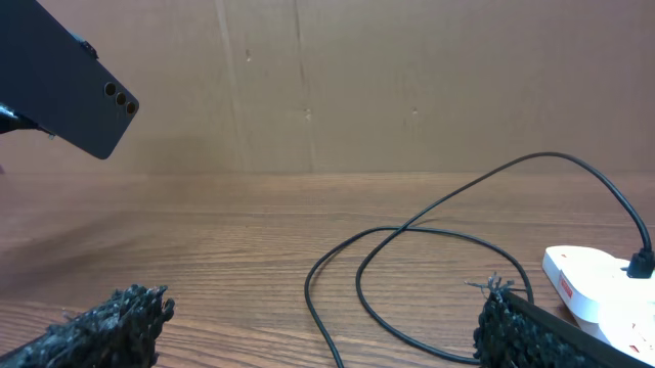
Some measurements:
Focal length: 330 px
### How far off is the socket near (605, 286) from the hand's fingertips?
~28.2cm

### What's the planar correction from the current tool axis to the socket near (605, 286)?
right 22.2cm, down 11.3cm

